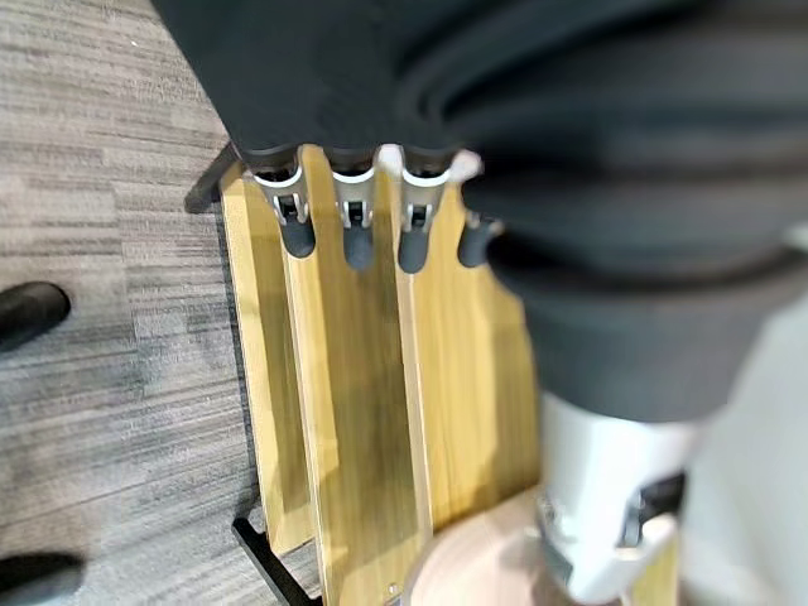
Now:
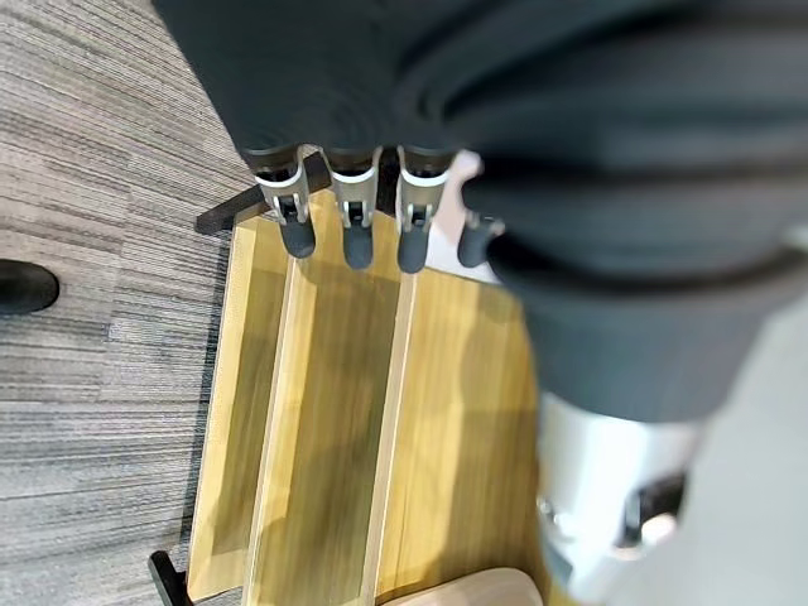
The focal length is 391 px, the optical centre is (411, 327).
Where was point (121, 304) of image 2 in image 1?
[138, 303]
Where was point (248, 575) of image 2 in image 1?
[316, 525]
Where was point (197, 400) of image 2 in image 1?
[235, 378]
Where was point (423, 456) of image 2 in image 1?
[452, 385]
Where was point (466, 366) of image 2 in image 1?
[479, 288]
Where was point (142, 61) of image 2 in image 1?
[84, 48]
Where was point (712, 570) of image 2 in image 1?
[773, 442]
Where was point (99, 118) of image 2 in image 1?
[61, 120]
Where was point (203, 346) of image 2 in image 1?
[227, 325]
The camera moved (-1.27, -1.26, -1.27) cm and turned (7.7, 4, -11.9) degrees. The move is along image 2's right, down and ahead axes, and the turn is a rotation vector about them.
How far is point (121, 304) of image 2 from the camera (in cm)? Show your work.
Same point in image 1: (138, 303)
Lens distortion: small
With the camera's turn undone = (138, 303) rotated by (-7.7, -4, 11.9) degrees = (104, 294)
Shift in x = 104 − 121 = -17 px
Pixels from centre = 104 − 411 = -307 px
Depth = (focal length × move right − pixels from centre × move ahead) / shift = (391 × (-1.27) − (-307) × (-1.27)) / (-17) = (-496.57 − 389.89) / (-17) = -886.46 / (-17) = 52.1 cm
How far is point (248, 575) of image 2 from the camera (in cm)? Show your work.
Same point in image 1: (316, 525)
Lens distortion: small
With the camera's turn undone = (316, 525) rotated by (-7.7, -4, 11.9) degrees = (229, 572)
Shift in x = 229 − 248 = -19 px
Pixels from centre = 229 − 411 = -182 px
Depth = (focal length × move right − pixels from centre × move ahead) / shift = (391 × (-1.27) − (-182) × (-1.27)) / (-19) = (-496.57 − 231.14) / (-19) = -727.71 / (-19) = 38.3 cm
